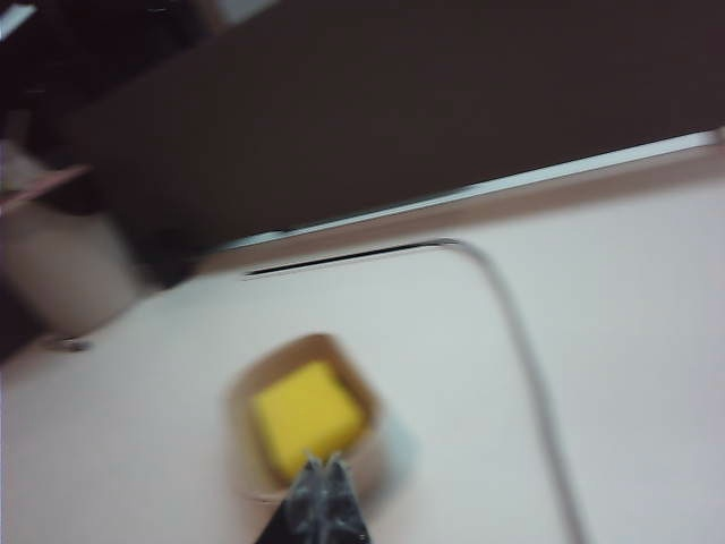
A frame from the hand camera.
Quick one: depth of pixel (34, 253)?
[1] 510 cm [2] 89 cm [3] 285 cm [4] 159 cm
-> 2
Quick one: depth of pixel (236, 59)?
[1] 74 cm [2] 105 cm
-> 1
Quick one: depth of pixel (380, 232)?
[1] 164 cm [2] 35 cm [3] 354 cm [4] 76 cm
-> 4
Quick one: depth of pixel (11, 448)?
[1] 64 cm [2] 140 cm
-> 1
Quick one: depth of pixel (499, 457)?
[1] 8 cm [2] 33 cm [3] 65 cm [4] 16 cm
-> 2
